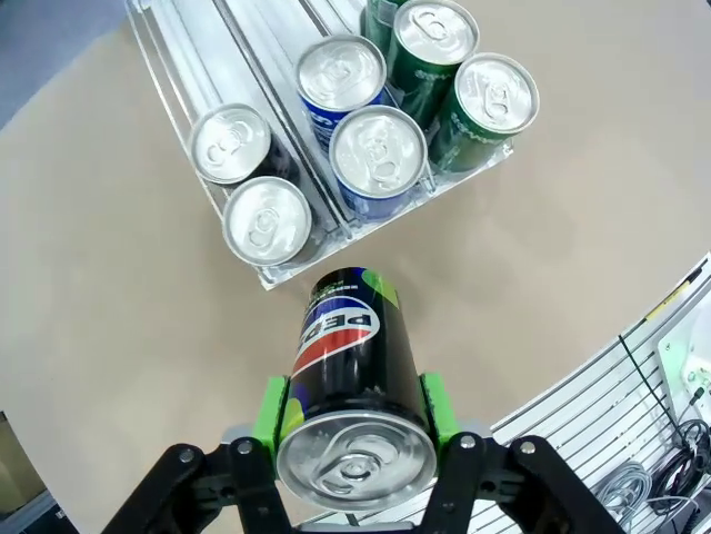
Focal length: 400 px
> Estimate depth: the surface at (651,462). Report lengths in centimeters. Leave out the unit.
49.4
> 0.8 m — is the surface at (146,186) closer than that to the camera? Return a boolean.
true
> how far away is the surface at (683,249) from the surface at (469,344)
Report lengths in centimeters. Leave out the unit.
28.6
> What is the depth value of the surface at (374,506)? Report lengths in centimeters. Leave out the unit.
11.8
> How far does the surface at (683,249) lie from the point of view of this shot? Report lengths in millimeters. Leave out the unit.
349
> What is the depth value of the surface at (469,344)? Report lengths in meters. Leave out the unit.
0.353
